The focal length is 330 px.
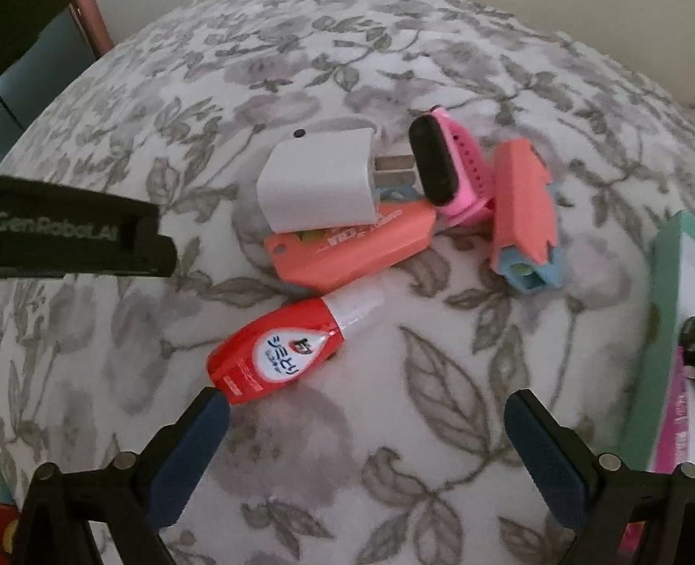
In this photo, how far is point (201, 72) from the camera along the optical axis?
26.4 cm

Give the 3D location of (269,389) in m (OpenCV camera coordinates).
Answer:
(-0.029, 0.039, 0.115)

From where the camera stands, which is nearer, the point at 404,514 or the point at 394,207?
the point at 404,514

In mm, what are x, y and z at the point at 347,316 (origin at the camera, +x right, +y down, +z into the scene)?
(0, 13, 122)

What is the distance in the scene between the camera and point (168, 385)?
13.4 centimetres

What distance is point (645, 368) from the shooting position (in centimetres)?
10.1

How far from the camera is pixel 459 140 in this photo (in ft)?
0.520

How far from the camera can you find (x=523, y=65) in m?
0.213

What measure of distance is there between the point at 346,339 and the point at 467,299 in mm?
54

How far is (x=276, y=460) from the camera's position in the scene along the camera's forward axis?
11.6cm

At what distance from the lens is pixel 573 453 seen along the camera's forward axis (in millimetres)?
61

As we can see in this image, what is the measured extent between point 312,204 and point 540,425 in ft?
0.338

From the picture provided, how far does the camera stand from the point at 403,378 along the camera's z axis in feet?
0.412

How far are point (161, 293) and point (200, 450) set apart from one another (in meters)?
0.102

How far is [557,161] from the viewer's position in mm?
162

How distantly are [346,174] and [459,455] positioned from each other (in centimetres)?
11.1

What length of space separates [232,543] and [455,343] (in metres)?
0.128

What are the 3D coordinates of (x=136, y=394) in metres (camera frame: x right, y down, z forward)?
(-0.105, 0.054, 0.134)

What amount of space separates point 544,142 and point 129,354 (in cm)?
26.8

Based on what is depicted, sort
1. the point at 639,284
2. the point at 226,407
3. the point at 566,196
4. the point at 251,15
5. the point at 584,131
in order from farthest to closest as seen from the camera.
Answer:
1. the point at 251,15
2. the point at 584,131
3. the point at 566,196
4. the point at 639,284
5. the point at 226,407

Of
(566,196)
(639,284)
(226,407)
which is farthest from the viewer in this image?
(566,196)

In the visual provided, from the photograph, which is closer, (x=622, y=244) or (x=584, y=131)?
(x=622, y=244)
